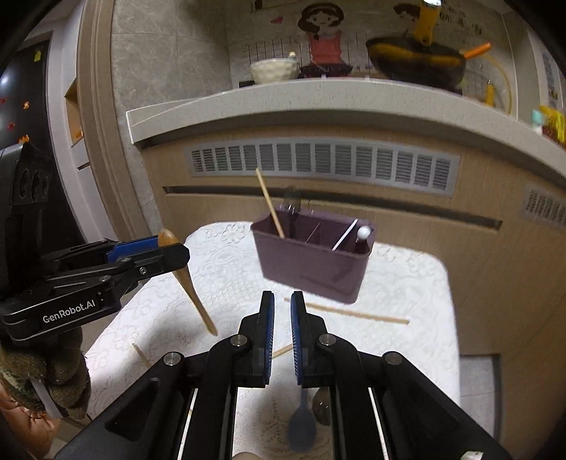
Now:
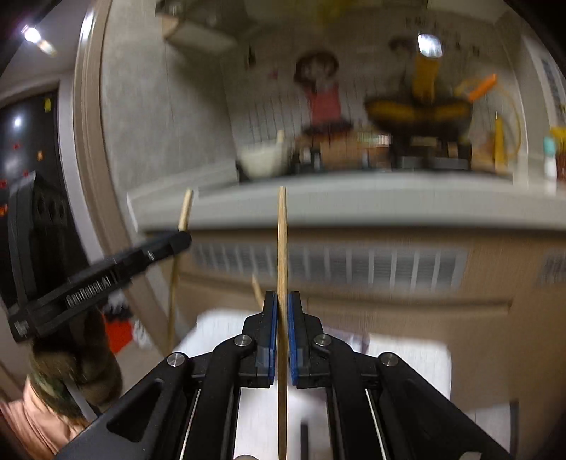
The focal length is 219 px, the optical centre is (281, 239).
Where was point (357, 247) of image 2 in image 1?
[362, 143]
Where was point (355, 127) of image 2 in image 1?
[353, 70]
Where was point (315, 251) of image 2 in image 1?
[322, 143]
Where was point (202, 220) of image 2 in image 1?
[211, 118]
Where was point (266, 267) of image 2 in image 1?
[272, 164]
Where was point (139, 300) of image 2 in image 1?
[127, 219]
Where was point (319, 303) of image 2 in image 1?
[320, 202]
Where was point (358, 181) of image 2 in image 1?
[366, 80]
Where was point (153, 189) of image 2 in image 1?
[152, 108]
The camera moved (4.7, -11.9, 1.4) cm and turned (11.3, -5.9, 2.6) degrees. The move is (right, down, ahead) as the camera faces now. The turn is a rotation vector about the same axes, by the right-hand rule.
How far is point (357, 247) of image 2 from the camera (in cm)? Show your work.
Match in image 1: (362, 143)
Lens distortion: too large to triangulate
Estimated depth ≈ 32.5 cm
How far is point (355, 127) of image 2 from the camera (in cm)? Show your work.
Match in image 1: (353, 70)
Lens distortion: too large to triangulate
Estimated depth ≈ 70.5 cm
